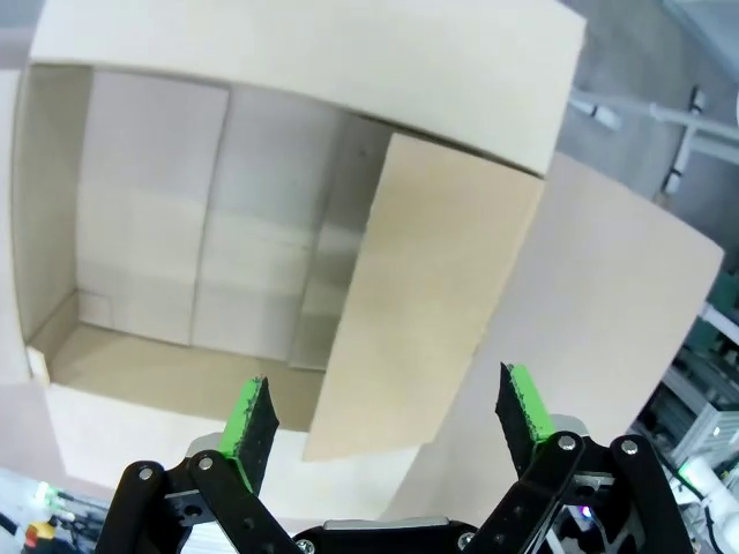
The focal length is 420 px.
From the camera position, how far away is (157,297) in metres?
0.355

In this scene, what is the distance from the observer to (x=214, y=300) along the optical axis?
36.6 cm

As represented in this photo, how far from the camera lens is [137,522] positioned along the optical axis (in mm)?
75

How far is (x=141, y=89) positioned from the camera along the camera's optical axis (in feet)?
0.902

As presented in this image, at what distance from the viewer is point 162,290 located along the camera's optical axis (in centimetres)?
35.3

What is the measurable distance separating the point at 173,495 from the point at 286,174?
11.08 inches

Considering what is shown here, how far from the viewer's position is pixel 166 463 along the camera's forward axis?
31.9 cm

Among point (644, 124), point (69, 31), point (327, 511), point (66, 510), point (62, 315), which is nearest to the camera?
point (69, 31)

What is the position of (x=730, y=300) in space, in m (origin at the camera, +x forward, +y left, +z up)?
(1.554, -1.802, -0.071)

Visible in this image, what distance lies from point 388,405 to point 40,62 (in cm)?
33.7

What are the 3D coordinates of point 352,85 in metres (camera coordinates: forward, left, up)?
(0.215, 0.010, 0.111)

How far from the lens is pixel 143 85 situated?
27.4 cm

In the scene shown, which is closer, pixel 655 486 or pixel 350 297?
pixel 655 486

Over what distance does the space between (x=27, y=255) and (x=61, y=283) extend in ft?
0.252

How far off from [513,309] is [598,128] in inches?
45.57

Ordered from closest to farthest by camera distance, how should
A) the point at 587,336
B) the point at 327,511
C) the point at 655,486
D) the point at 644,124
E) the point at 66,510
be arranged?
1. the point at 655,486
2. the point at 327,511
3. the point at 587,336
4. the point at 66,510
5. the point at 644,124

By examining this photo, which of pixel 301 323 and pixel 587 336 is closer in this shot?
pixel 301 323

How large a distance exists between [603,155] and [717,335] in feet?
3.851

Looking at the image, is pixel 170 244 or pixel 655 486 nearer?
pixel 655 486

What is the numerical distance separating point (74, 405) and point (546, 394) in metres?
0.533

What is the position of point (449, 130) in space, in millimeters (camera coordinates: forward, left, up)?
(235, -47, 92)

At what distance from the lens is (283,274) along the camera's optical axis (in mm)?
368

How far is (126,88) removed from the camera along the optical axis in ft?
0.890
